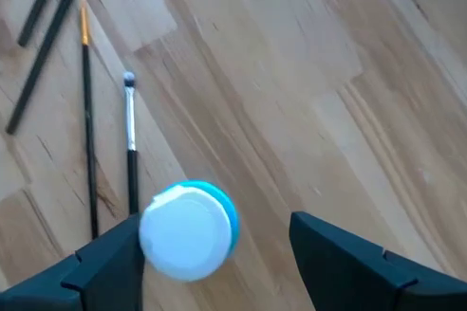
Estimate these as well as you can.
The gap from the gripper tips to the white cap at (189, 230) is around 2 cm.
